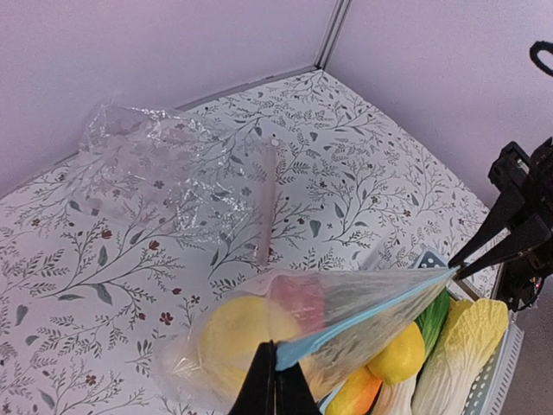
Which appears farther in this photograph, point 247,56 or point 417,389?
point 247,56

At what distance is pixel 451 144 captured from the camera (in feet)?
2.27

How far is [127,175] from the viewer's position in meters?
0.44

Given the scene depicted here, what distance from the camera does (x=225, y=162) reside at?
504mm

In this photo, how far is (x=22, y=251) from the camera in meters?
0.32

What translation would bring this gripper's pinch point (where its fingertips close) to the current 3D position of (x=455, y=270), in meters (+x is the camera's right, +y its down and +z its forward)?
(0.136, -0.002, 0.095)

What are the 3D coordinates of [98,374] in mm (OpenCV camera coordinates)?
(-209, 203, 267)

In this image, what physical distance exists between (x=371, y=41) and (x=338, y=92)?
0.19m

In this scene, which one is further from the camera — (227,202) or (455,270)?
(227,202)

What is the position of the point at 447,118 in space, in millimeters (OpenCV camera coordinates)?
(461, -228, 670)

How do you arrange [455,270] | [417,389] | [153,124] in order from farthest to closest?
[153,124] → [417,389] → [455,270]

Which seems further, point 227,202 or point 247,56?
point 247,56

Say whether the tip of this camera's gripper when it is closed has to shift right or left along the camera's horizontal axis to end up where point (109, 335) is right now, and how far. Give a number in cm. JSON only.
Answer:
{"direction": "left", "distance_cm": 20.3}

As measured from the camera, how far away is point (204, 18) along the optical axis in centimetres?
46.1

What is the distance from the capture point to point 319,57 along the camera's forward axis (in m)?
0.83

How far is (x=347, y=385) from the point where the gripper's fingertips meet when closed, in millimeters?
251

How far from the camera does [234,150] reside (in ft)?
1.72

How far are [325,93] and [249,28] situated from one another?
267 millimetres

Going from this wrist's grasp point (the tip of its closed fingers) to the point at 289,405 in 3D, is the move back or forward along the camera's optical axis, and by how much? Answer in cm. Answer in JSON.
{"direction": "back", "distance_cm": 3.4}

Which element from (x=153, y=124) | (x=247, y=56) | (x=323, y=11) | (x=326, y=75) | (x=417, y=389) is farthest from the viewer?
(x=326, y=75)

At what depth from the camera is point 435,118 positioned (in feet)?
2.28

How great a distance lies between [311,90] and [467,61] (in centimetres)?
41.4

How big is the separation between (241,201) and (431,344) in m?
0.35

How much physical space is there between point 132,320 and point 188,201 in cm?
19.8

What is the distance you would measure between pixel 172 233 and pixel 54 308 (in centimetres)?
20.1

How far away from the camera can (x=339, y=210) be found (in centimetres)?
50.1

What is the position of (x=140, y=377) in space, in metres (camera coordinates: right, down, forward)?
(-0.157, 0.204, 0.282)
